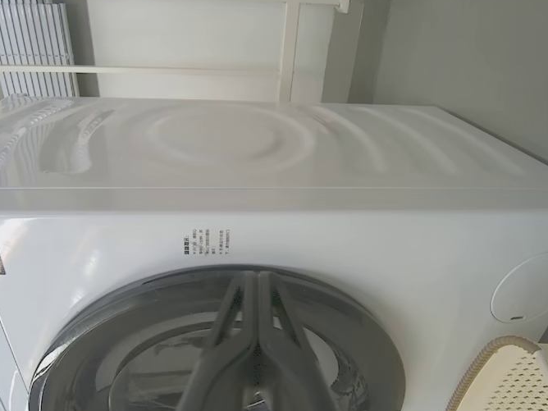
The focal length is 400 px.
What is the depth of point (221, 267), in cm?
42.5
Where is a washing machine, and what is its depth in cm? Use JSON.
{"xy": [59, 236], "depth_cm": 39.6}
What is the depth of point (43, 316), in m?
0.446
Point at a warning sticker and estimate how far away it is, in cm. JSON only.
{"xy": [208, 242], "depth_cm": 41.0}
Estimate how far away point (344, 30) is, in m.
1.147
